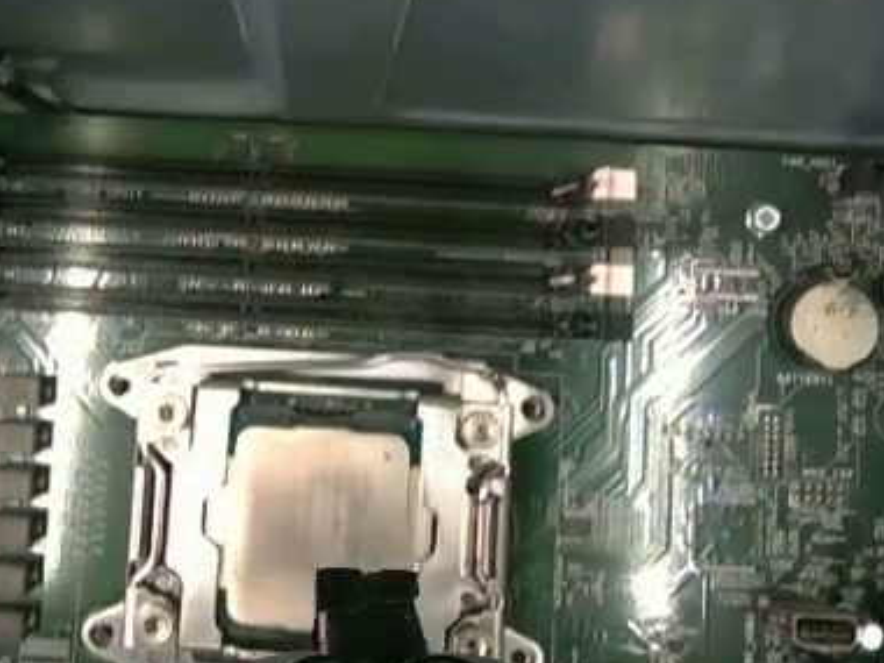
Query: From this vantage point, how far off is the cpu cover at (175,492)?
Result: Its depth is about 20.4 cm.
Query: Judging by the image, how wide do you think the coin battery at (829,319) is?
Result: Something like 2.4 cm.
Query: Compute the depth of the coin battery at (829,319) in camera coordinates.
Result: 20.5 cm, roughly.
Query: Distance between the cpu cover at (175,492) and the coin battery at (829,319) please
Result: They're about 15.1 cm apart.
